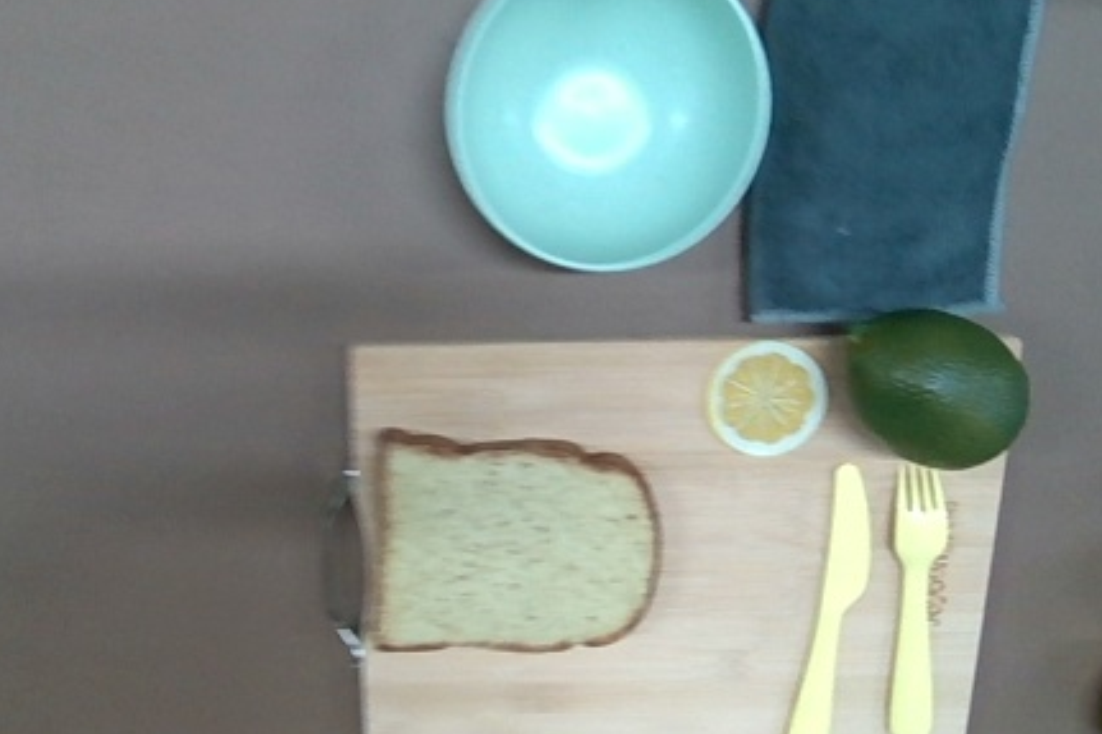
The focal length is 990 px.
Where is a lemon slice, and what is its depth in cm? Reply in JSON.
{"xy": [765, 400], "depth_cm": 48.7}
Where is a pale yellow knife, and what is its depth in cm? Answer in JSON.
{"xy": [850, 512], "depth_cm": 50.4}
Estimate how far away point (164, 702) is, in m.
0.556
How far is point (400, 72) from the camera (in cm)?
46.3
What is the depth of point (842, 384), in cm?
48.6
